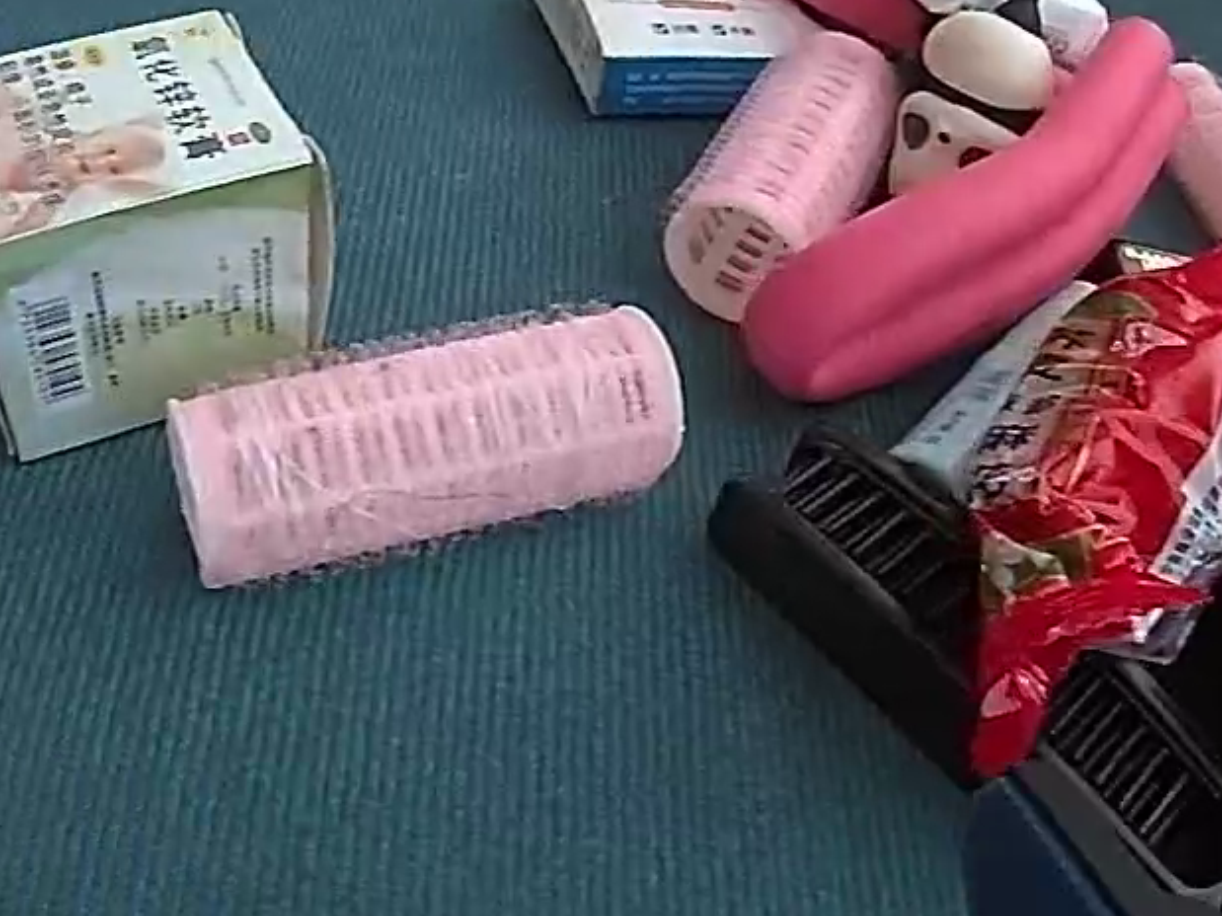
Judged by distance to the camera, the small green-white box at (123,220) versus the blue medicine box at (642,22) is closer.
Moving the blue medicine box at (642,22) over to the pink hair roller requires a horizontal shift in the frame to the left.
the location of the blue medicine box at (642,22) relative to the black comb attachment at (867,563), in camera left/right, up/down, forward/back: 20 millimeters to the left, 104 millimeters up and 79 millimeters forward
Carrying the small green-white box at (123,220) to the pink hair roller means a horizontal move to the right in the frame.
